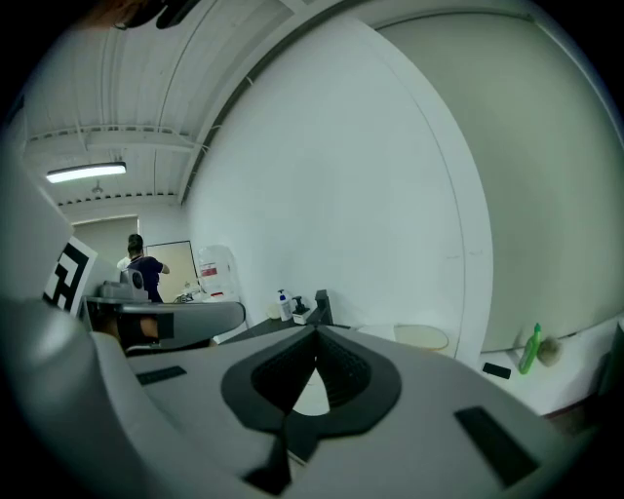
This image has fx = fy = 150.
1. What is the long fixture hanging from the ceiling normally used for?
Lighting the room
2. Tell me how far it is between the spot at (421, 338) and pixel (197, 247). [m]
I get 2.897 m.
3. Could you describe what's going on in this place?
This is a wide fisheye view of a bright room with white walls and a ceiling with exposed beams, seen past a grey gripper with black jaws. A person in dark clothing stands in the background on the left, near a grey surface. A few bottles are set out near the wall, and another one sits on a white ledge to the right.
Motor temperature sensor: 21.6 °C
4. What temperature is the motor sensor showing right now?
The motor temperature sensor reads 21.6 °C.
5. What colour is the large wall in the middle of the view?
White
